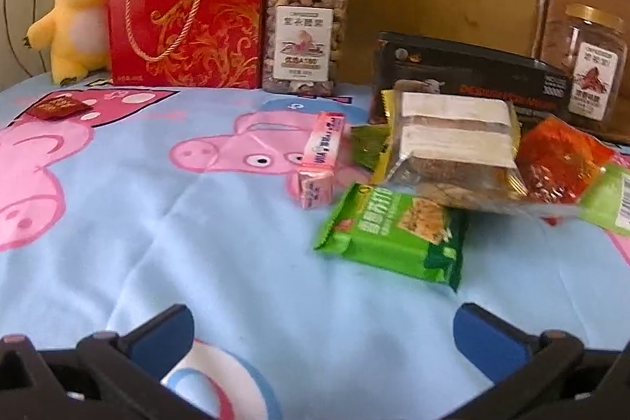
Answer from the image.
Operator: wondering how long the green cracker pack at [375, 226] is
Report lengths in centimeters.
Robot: close to 6.8 centimeters
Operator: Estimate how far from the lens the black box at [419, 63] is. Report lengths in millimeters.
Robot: About 342 millimeters.
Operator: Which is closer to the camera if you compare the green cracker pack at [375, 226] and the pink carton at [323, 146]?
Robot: The green cracker pack is closer.
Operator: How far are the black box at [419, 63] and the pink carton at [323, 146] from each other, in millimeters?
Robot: approx 141 millimeters
